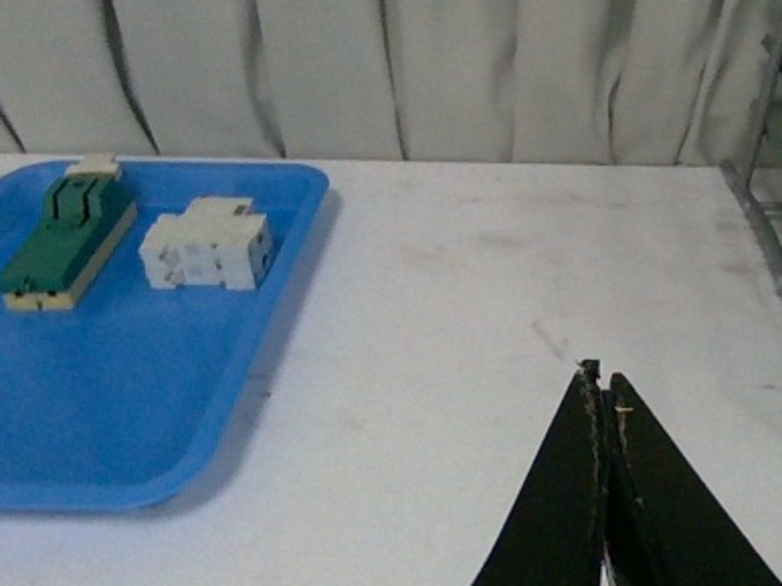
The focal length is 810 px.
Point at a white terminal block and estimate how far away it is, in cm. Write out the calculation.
Location: (217, 241)
Edges: (142, 243), (271, 243)
Span in pixels = 271 - 142 = 129 px
Actual span: about 8.4 cm
Distance from the camera = focal length * actual span / span in pixels = 810 * 8.4 / 129 = 52.7 cm
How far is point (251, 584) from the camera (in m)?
0.370
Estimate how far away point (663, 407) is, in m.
0.469
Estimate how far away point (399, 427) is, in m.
0.455
